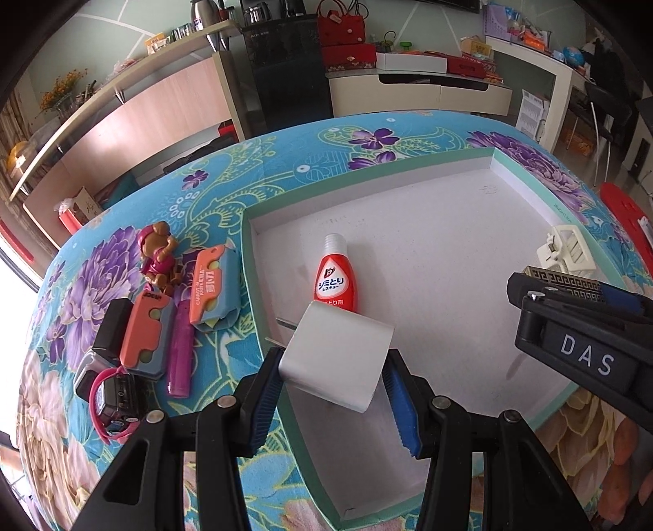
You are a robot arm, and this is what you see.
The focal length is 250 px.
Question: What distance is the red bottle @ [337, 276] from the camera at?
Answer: The red bottle @ [337, 276] sits about 15.6 cm away.

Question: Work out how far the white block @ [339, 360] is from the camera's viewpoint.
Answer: 10.5 cm from the camera.

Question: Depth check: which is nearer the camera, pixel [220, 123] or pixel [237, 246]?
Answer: Pixel [237, 246] is closest.

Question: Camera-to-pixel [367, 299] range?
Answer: The depth is 16.7 cm.

